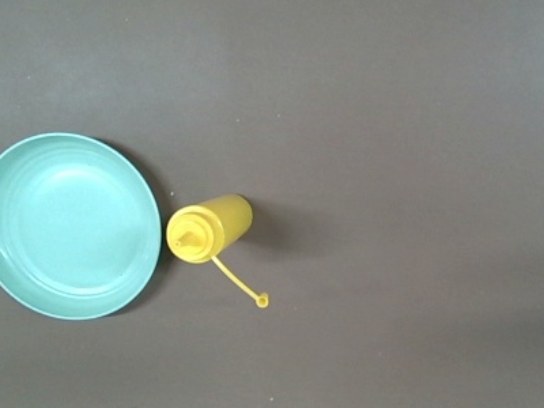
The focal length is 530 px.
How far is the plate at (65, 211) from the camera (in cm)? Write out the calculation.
Actual span ≈ 19.7 cm
Edges: (68, 133), (68, 318)
Apparent span = 318 − 133 = 185 px
Depth = focal length × actual span ÷ apparent span = 530 × 19.7 ÷ 185 = 56.4 cm
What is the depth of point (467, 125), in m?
0.54
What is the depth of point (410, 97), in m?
0.54
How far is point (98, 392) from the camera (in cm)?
60.5
